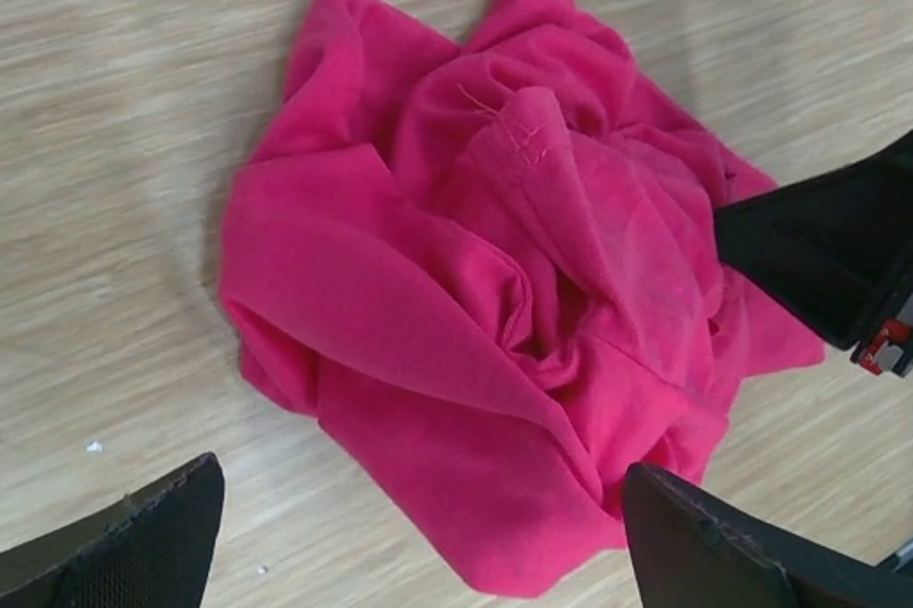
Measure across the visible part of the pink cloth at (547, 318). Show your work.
Actual span ≈ 18.5 cm
Edge pixels: (290, 63), (702, 472)
Apparent span = √((702 - 290)² + (472 - 63)²) = 581 px
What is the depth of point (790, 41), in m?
0.319
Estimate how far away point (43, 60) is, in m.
0.204
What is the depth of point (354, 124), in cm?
22.6
